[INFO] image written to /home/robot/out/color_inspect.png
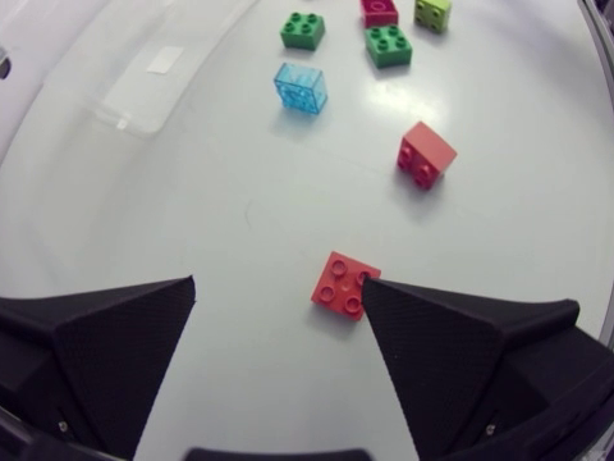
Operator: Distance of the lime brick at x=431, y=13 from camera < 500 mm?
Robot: Yes.
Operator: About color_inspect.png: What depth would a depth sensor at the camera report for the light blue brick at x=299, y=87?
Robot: I'd estimate 185 mm.
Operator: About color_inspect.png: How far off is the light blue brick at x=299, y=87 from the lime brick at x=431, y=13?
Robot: About 151 mm, straight-line.
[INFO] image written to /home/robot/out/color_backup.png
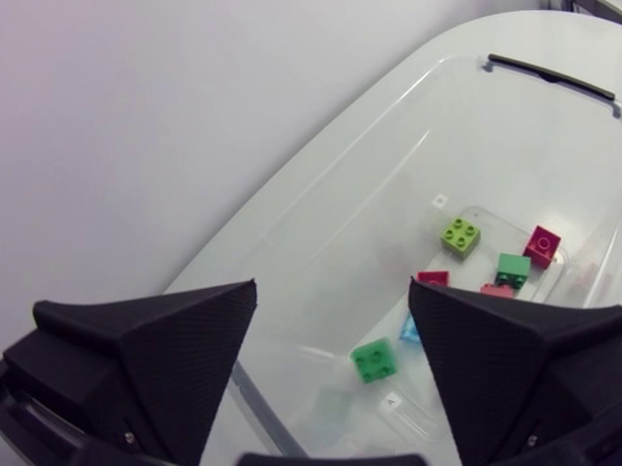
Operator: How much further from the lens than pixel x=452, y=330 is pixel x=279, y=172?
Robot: The gap is 420 mm.
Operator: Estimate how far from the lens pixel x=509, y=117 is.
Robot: It's about 332 mm away.
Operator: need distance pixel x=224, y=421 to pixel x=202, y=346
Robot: It's about 317 mm.
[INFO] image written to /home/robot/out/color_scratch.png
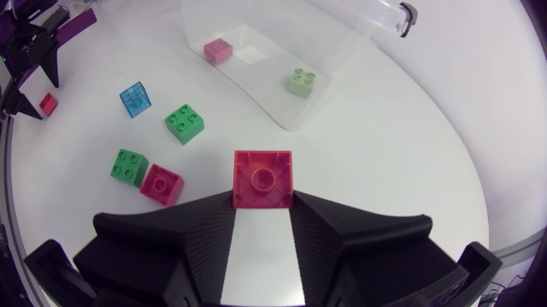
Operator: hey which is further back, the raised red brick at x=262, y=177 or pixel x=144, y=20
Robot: Pixel x=144, y=20 is the more distant one.
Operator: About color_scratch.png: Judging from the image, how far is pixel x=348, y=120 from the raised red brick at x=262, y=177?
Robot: Best guess: 216 mm.
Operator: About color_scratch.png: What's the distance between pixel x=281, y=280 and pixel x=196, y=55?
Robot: About 320 mm.
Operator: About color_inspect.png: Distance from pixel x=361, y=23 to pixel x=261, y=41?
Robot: 100 mm or so.
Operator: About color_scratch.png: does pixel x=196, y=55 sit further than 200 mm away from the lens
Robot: Yes.
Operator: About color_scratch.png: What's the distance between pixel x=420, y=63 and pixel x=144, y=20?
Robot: About 702 mm, straight-line.
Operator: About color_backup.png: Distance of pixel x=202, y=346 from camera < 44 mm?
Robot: No.
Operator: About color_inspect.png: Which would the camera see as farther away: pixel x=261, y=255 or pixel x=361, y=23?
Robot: Pixel x=361, y=23 sits farther back.
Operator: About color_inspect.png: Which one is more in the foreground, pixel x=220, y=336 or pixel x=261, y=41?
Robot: Pixel x=220, y=336, by the look of it.
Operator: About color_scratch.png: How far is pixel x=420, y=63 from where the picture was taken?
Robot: Estimated at 371 mm.
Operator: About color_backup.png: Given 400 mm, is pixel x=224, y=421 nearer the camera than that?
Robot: Yes.
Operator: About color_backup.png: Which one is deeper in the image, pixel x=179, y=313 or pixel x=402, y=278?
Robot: That would be pixel x=402, y=278.
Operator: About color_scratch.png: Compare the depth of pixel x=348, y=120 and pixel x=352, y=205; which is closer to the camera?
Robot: Pixel x=352, y=205, by the look of it.
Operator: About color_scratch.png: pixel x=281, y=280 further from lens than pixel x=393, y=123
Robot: No.
